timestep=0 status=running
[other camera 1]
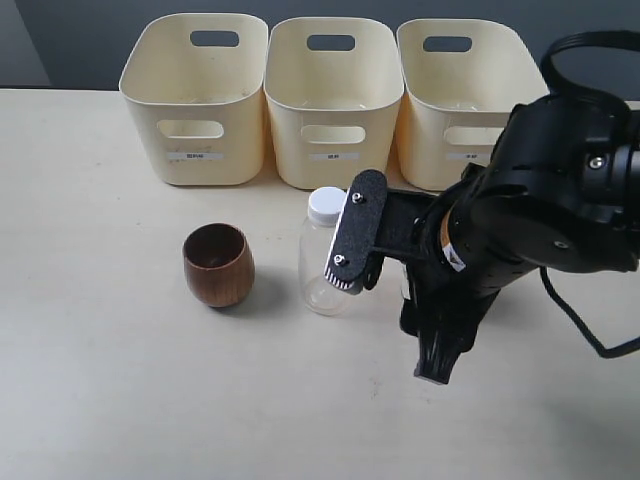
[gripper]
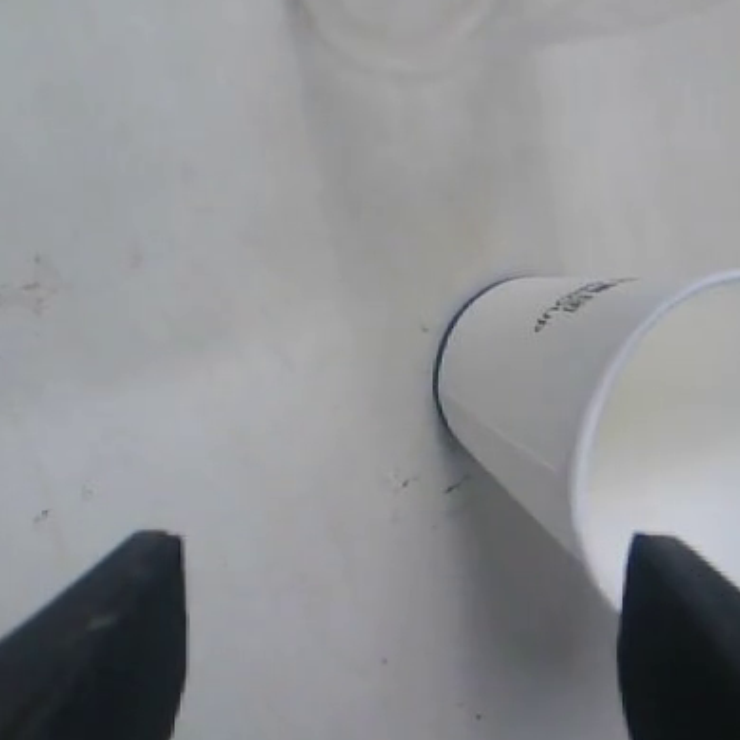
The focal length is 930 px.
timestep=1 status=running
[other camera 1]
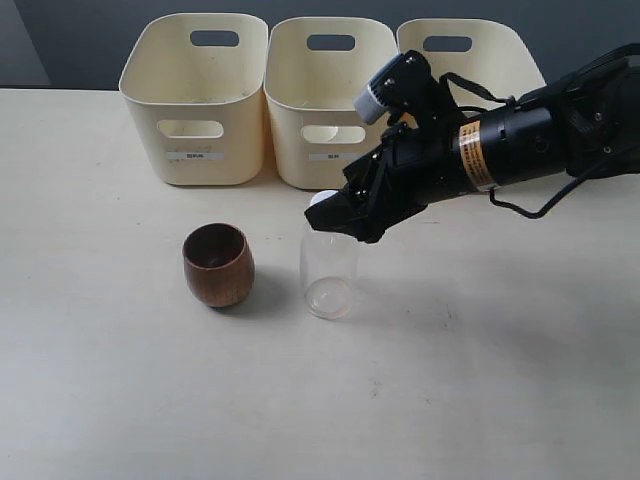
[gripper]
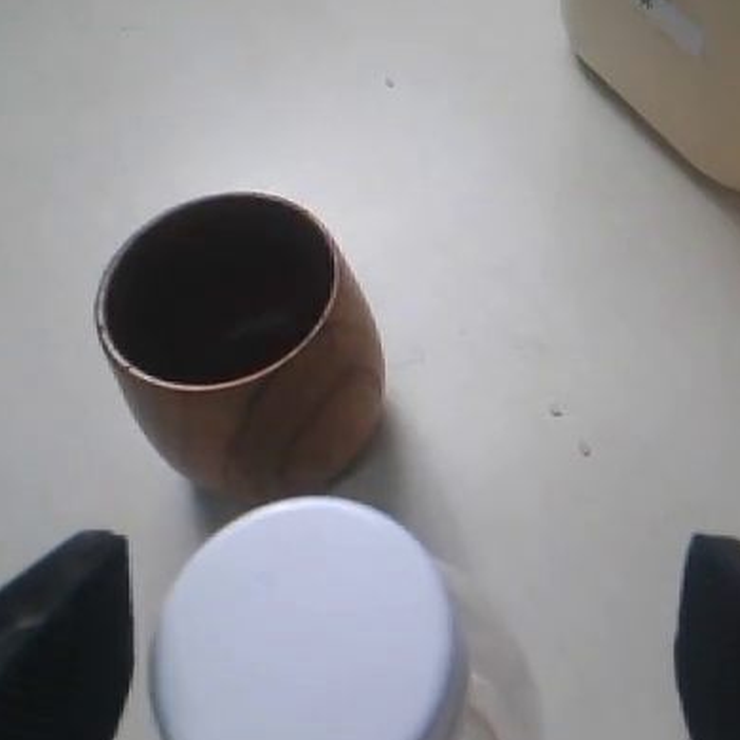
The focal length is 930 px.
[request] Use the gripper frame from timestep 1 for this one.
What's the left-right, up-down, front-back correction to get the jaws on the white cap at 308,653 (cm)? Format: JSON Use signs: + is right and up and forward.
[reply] {"right_cm": -1.2, "up_cm": -0.2, "forward_cm": -0.8}
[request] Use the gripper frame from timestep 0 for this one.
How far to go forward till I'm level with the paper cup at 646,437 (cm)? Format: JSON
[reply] {"answer_cm": 12.8}
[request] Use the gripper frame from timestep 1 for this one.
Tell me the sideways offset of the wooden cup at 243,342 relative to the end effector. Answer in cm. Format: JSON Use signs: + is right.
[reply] {"right_cm": -5.1}
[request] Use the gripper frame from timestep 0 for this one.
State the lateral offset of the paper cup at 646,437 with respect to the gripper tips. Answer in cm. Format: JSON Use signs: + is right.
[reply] {"right_cm": 6.5}
